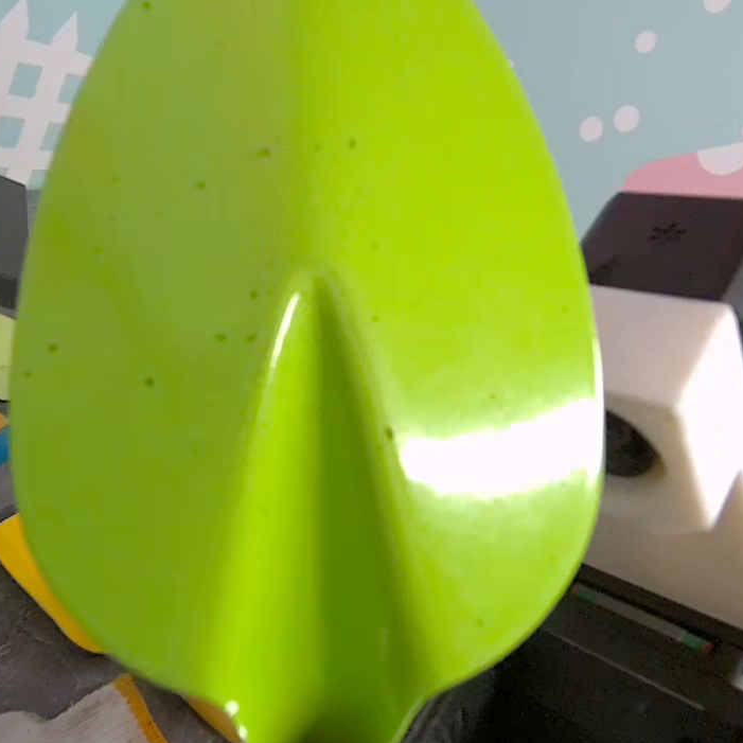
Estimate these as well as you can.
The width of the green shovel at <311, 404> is 7.0 cm.
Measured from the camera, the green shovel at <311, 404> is 6.8 cm away.
